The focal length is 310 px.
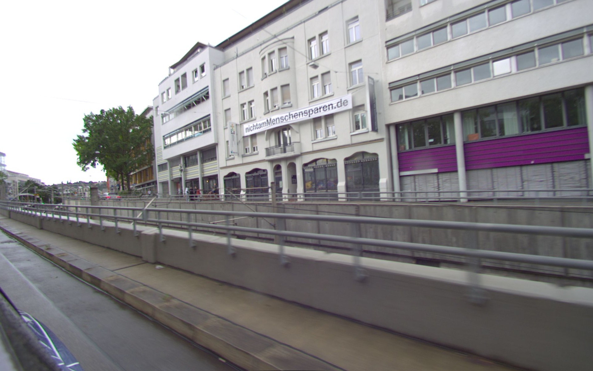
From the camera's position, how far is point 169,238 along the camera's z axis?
875 inches

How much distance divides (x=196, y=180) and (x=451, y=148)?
32.3 meters

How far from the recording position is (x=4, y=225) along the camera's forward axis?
50.8 ft

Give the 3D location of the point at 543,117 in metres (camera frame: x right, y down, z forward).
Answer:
(17.44, -4.49, 21.40)

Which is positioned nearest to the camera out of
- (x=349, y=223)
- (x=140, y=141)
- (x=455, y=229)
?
(x=455, y=229)

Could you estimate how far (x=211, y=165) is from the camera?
38775mm

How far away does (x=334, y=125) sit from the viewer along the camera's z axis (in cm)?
2582

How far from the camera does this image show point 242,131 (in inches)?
1319

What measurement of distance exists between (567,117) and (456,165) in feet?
19.8

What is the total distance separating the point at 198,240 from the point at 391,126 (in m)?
15.8

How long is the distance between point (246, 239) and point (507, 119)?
20.7m

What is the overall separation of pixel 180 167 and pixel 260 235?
31629 mm

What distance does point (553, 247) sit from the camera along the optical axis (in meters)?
8.13

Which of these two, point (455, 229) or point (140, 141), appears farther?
point (140, 141)

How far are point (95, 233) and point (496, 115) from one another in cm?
2671

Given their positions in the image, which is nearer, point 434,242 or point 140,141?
point 434,242

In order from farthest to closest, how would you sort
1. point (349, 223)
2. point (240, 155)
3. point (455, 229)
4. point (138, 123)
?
point (138, 123)
point (240, 155)
point (349, 223)
point (455, 229)

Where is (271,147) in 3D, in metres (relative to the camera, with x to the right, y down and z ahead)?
(-2.05, -3.52, 30.68)

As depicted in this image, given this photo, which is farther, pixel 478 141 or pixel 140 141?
pixel 140 141

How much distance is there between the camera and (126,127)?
60899 mm

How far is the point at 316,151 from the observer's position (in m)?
27.0

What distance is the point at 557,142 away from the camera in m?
17.3

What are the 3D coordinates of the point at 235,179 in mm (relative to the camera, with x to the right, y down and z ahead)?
(-6285, -531, 34345)
